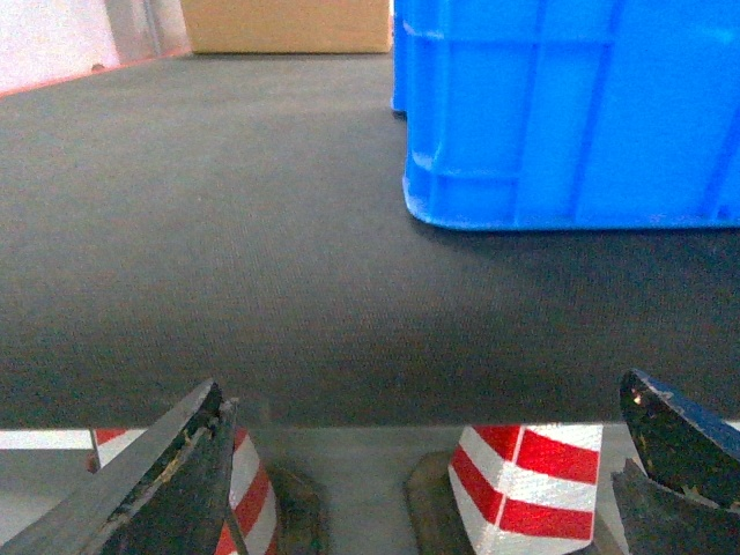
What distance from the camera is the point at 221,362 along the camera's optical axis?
0.202 meters

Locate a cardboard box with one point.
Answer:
(290,26)

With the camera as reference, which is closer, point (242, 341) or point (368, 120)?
point (242, 341)

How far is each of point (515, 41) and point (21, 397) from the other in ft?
0.822

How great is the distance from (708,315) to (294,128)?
1.227 feet

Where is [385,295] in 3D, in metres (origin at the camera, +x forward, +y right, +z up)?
(0.214, 0.002, -0.003)

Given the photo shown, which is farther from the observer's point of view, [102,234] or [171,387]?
[102,234]

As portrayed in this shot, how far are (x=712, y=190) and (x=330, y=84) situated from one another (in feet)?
1.796

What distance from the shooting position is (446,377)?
0.197 m

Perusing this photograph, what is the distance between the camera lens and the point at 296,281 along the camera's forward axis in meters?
0.224

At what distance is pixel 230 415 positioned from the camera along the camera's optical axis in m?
0.100

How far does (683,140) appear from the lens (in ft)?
0.680

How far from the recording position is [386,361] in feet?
0.652

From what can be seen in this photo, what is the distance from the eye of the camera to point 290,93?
0.614 m

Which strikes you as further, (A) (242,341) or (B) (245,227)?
(B) (245,227)

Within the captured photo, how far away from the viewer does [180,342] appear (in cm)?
20.7

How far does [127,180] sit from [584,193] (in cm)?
30.7

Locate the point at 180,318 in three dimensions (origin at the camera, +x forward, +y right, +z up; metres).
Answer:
(0.213, -0.091, -0.014)
